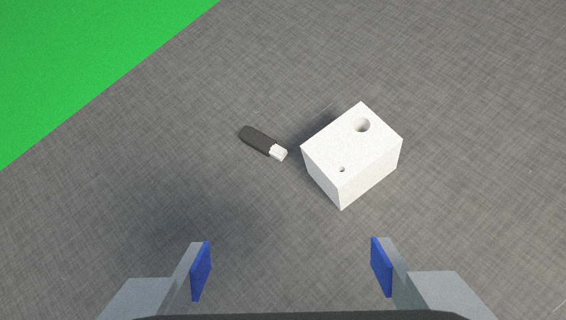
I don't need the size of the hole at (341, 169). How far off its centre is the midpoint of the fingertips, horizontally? 8.9 centimetres
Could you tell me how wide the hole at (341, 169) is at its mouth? 0.5 centimetres
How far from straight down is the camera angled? 28 deg
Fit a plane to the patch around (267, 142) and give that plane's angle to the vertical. 89 deg
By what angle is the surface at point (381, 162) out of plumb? 0 deg
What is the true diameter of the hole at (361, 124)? 1.5 centimetres
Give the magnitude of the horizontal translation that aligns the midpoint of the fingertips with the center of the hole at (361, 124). 13.1 centimetres
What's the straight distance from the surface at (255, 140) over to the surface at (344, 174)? 11.7 centimetres
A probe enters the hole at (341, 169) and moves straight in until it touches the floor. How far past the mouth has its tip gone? 0.8 centimetres
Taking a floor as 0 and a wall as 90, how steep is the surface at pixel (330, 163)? 0 deg
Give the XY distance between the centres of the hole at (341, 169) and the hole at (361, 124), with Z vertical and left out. 4.3 centimetres
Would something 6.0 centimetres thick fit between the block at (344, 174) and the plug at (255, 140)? no
